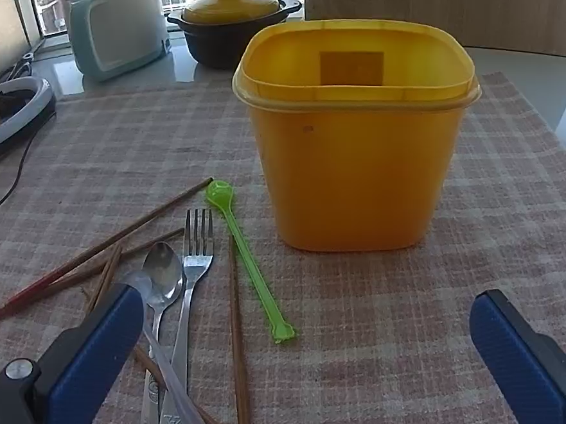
The true width of the yellow container is 11.9 cm.
The real-world length of the yellow container comes to approximately 17.3 cm.
The depth of the green plastic spoon at column 220, row 191 is 34.6 cm.
Out of the metal spoon at column 162, row 263 and the yellow container, the one further from the camera is the metal spoon.
